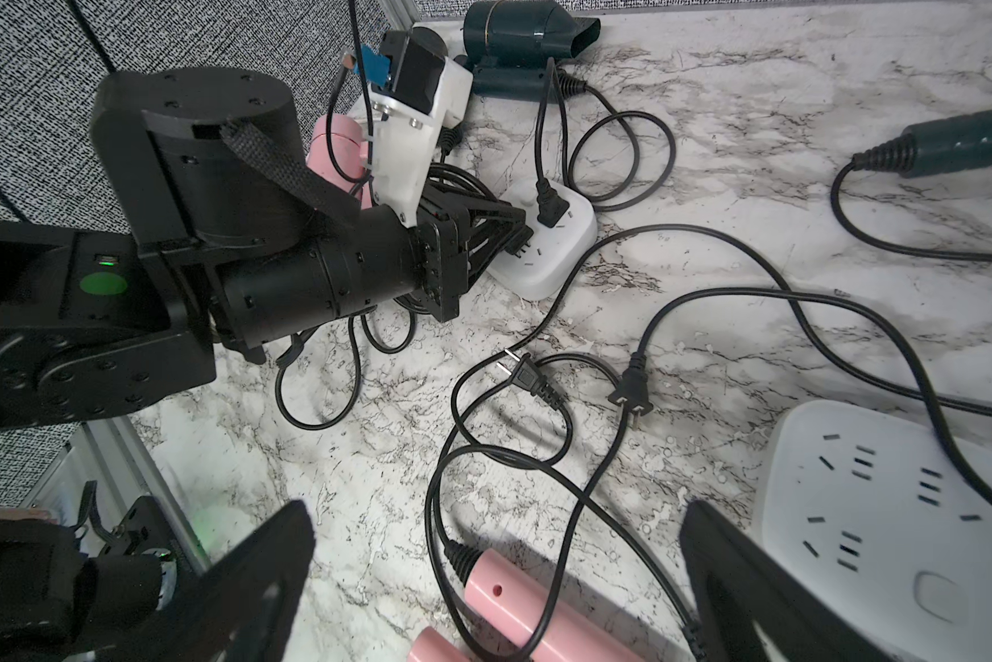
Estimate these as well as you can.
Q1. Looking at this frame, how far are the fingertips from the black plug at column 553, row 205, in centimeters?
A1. 27.1 cm

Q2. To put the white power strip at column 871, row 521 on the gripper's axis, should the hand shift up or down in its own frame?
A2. down

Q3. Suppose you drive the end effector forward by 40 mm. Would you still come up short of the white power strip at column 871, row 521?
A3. yes

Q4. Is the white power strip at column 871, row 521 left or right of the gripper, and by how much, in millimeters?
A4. right: 187 mm

